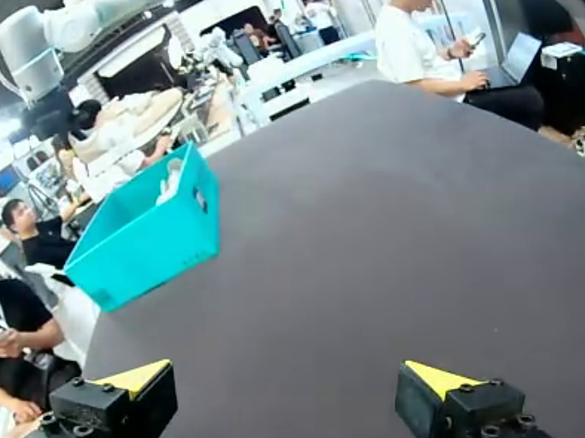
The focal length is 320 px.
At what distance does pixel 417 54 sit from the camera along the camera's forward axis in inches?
43.42

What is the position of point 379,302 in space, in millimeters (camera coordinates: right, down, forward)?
(99, 93, 339)

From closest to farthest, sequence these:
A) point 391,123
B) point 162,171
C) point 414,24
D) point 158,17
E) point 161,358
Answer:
1. point 161,358
2. point 391,123
3. point 162,171
4. point 414,24
5. point 158,17

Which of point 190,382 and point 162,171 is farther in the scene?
point 162,171

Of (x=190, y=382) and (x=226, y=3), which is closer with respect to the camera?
(x=190, y=382)

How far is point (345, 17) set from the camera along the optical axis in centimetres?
472.4

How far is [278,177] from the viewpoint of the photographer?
0.71m

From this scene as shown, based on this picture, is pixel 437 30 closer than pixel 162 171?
No

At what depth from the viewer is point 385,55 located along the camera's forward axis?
45.67 inches

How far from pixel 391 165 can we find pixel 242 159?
19.32 inches

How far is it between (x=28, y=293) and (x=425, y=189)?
141.6 cm

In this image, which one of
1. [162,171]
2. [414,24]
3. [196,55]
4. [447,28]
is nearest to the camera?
[162,171]

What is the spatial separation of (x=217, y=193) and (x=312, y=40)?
16.928 feet

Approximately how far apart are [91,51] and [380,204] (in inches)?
272.47

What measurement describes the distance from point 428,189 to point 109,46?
679.7cm

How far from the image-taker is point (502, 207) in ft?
1.19

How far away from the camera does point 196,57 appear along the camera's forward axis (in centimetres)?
283.4

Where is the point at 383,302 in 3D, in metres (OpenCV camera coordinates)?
(0.104, 0.093, 0.337)

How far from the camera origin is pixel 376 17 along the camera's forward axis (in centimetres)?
423.4

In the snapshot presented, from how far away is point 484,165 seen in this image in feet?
1.45

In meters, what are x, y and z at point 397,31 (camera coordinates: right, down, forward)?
(0.422, -0.770, 1.066)

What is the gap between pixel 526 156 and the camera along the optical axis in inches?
16.32

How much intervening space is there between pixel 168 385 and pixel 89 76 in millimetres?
7087
